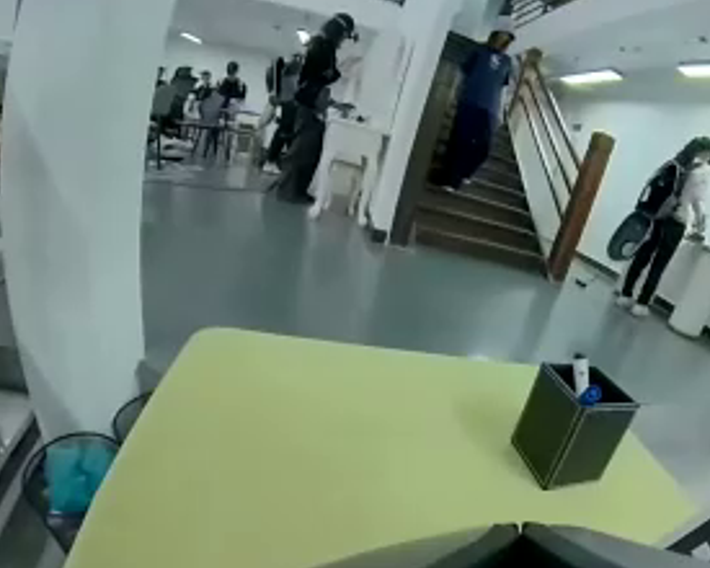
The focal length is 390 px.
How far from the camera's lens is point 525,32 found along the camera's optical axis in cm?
406.4

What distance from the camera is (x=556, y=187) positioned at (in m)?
3.142

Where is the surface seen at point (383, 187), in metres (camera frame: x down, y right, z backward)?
(-0.672, 0.176, -2.771)

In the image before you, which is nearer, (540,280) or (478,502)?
(478,502)

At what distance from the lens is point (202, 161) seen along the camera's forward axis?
4560mm

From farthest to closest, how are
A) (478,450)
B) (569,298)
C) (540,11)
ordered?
(540,11), (569,298), (478,450)

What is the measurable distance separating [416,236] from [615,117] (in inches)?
118.19

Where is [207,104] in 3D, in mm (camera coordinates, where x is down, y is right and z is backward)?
(-2160, -1885, -4926)

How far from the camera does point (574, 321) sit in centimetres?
203.6

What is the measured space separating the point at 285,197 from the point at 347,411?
311.6 cm

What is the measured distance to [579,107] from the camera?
4.304 metres

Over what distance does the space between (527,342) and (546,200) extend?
2072mm

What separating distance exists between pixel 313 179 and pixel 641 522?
3.354 metres

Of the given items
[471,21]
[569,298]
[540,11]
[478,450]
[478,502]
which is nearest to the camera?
[478,502]

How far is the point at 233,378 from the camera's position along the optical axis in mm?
482

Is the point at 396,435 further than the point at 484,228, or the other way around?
the point at 484,228

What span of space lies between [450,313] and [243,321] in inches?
36.71

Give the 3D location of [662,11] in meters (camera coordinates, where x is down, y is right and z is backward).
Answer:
(-2.233, 2.075, -2.079)

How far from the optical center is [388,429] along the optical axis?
42.5 cm

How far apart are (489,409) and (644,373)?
1632 millimetres

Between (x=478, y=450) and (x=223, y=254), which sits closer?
(x=478, y=450)

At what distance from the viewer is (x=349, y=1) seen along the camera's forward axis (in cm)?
522.1

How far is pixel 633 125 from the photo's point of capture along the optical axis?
3357mm
